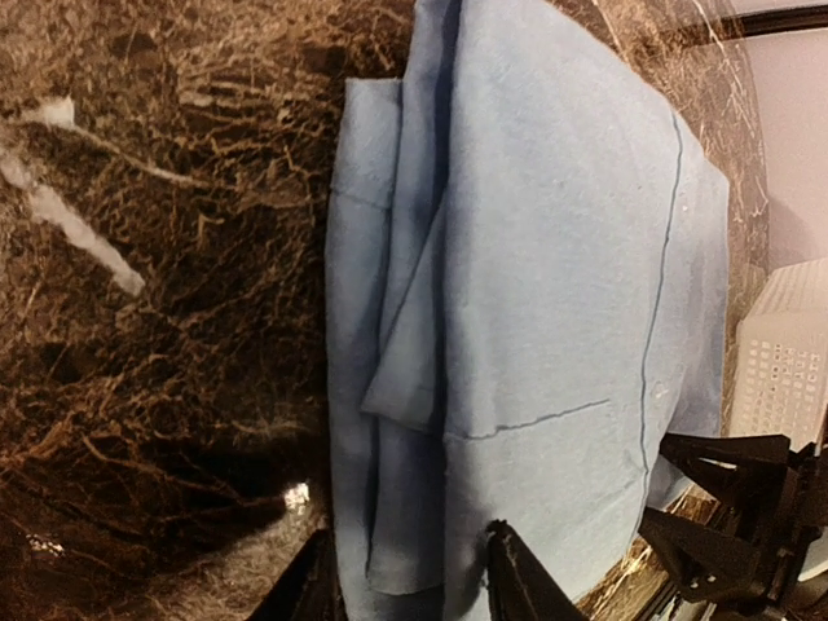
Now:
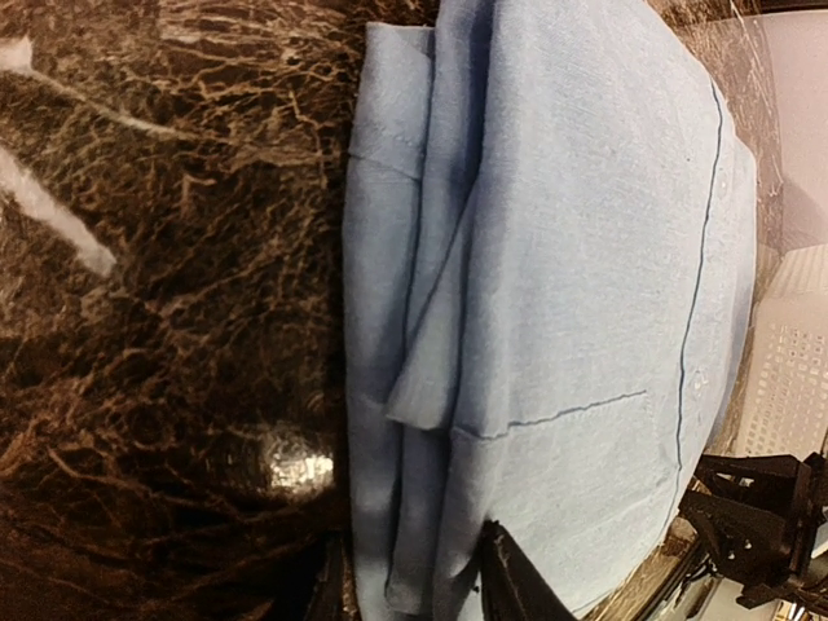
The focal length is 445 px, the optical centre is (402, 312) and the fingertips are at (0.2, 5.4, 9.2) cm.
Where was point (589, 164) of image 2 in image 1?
[539, 196]
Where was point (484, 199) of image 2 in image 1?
[451, 228]
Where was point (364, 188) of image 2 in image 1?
[341, 217]
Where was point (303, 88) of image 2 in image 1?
[295, 143]
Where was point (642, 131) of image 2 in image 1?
[589, 164]
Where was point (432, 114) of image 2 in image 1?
[400, 155]
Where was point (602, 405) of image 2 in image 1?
[573, 412]
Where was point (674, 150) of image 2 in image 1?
[625, 179]
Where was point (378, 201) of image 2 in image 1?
[353, 228]
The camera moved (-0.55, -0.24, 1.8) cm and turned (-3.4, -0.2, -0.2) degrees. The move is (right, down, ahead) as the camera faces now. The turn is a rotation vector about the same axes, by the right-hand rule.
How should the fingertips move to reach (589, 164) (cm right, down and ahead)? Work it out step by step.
In image 1: (539, 196)
Lens distortion: too large to triangulate
Depth ≈ 9.8 cm
Right of the camera ≈ 4.6 cm
Down from the camera ≈ -3.6 cm
From the fingertips = (right, down, depth) − fingertips = (4.6, -3.6, 9.8) − (0.2, 5.4, 9.2) = (4.4, -9.0, 0.6) cm
Would the fingertips close on that exact spot? no
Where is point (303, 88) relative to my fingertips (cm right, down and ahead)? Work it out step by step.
In image 1: (295, 143)
Lens distortion: too large to triangulate
Depth ≈ 7.5 cm
Right of the camera ≈ -1.9 cm
Down from the camera ≈ -4.2 cm
From the fingertips = (right, down, depth) − fingertips = (-1.9, -4.2, 7.5) − (0.2, 5.4, 9.2) = (-2.1, -9.6, -1.7) cm
Would the fingertips close on that exact spot? no
